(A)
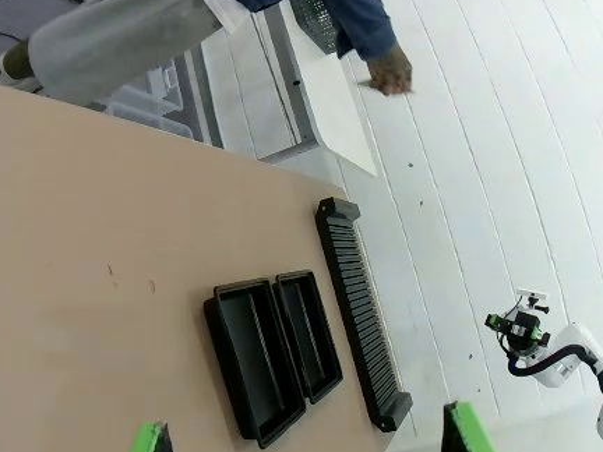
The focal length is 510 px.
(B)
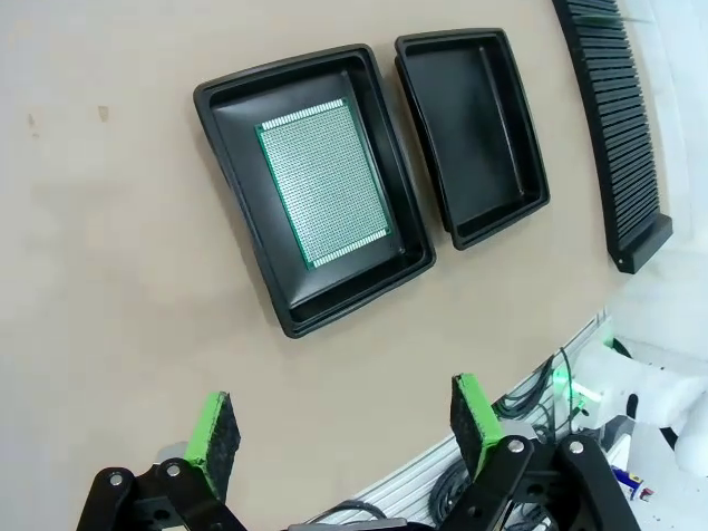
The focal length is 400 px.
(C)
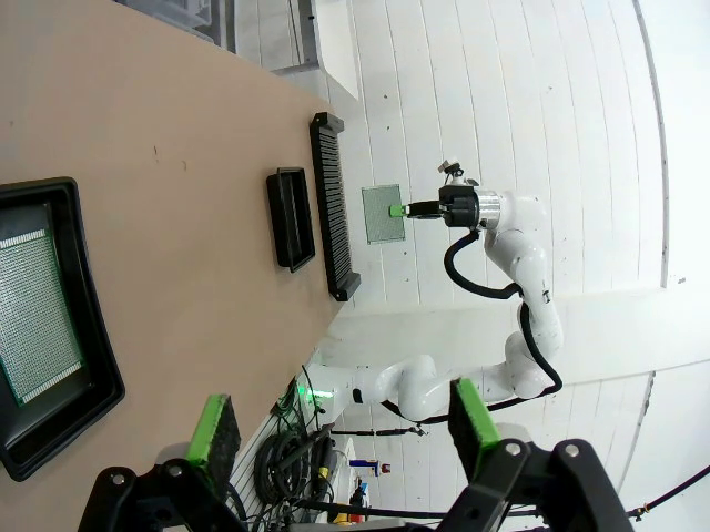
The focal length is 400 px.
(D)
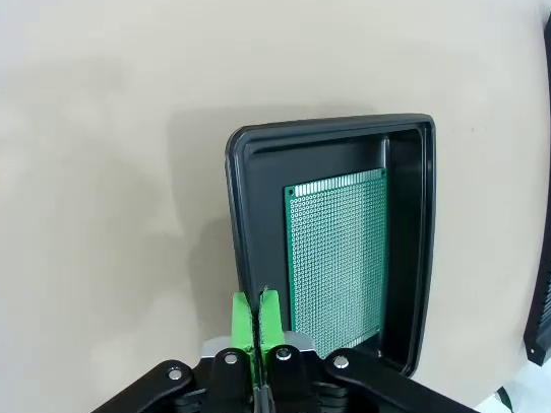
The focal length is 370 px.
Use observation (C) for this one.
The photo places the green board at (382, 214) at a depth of 81 centimetres.
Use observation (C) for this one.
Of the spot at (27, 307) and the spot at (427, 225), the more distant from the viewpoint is the spot at (427, 225).
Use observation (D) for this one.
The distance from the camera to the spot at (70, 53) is 16 centimetres.
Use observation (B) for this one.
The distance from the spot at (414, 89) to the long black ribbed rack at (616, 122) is 36 centimetres.
